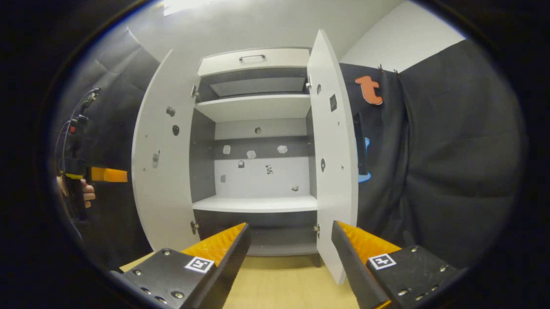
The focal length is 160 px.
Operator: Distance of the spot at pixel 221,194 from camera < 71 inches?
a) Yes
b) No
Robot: a
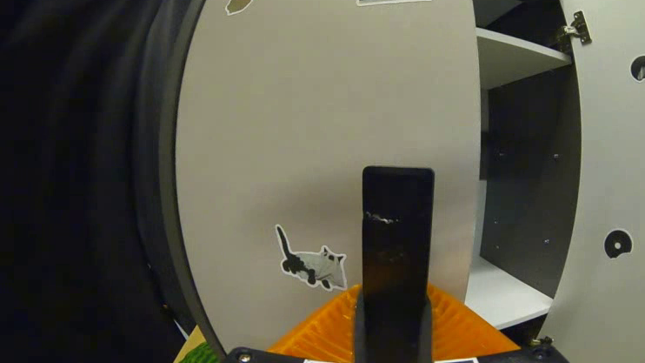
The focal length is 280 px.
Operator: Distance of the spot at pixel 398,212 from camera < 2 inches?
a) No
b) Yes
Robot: a
